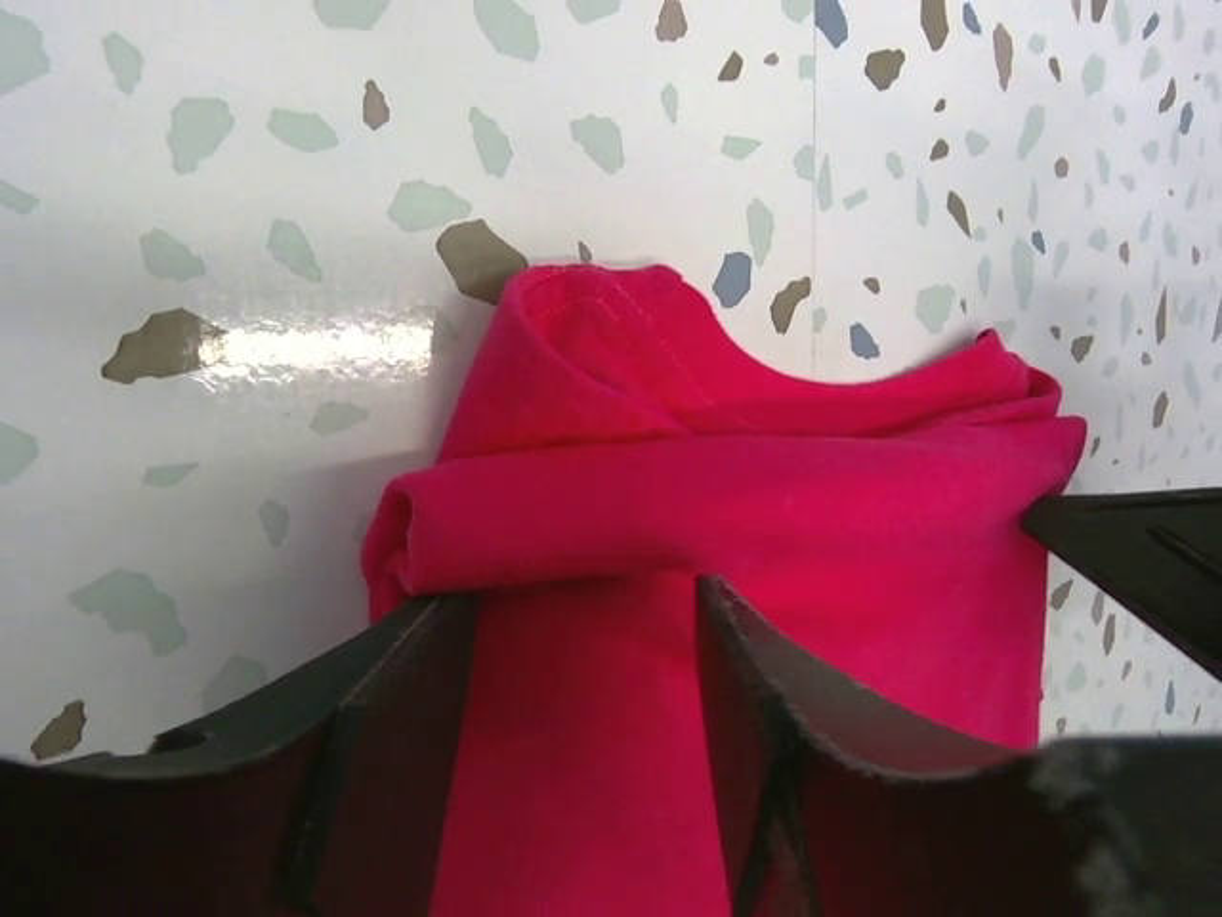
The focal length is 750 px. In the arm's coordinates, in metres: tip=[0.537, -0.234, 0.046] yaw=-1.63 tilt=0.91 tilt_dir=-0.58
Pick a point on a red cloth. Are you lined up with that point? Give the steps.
Red cloth: at (625, 457)
Spot straight below the gripper: (563, 579)
Error right in the image ≈ 0.010 m
Error up in the image ≈ 0.026 m
Image right, in the arm's axes = (cos(yaw), sin(yaw)) = (cos(-1.63), sin(-1.63)) = (-0.059, -0.998)
Image up, in the arm's axes = (-sin(yaw), cos(yaw)) = (0.998, -0.059)
Move = error right × image right + error up × image up = 0.010 × (-0.059, -0.998) + 0.026 × (0.998, -0.059) = (0.025, -0.012) m
Target = tip + move = (0.537, -0.234) + (0.025, -0.012) = (0.562, -0.246) m
Distance to move = √(0.025² + (-0.012)²) = 0.028 m
Lined up (within 0.02 m)? 0.028 ≥ 0.02, so no
